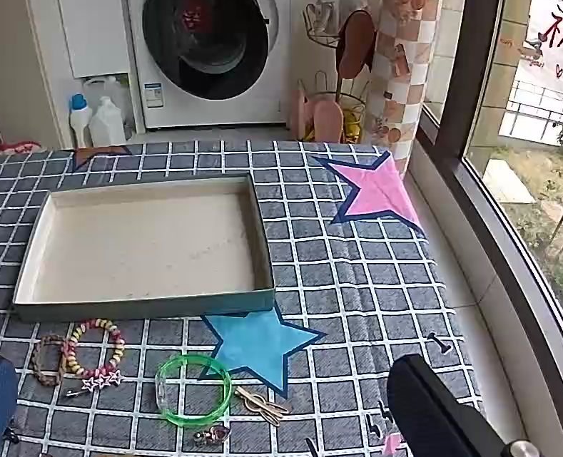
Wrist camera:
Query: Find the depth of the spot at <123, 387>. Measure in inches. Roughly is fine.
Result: 15 inches
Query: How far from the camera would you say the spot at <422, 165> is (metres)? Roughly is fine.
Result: 1.57 metres
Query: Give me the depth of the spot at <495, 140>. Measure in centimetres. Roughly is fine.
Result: 133 centimetres
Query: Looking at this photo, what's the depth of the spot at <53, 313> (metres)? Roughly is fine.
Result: 0.42 metres
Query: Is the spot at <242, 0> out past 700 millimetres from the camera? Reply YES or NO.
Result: YES
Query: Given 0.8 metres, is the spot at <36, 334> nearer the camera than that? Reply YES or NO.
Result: YES
